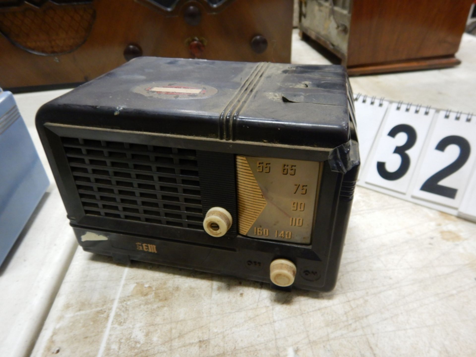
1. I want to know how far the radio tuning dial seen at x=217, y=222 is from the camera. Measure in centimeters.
31.1
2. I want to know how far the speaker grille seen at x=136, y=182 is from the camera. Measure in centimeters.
32.5
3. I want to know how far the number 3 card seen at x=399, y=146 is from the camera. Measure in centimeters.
45.8
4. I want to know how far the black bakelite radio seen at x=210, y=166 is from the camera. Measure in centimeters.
30.4
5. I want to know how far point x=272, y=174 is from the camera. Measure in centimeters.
30.1
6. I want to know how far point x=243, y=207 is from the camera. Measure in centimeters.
32.0
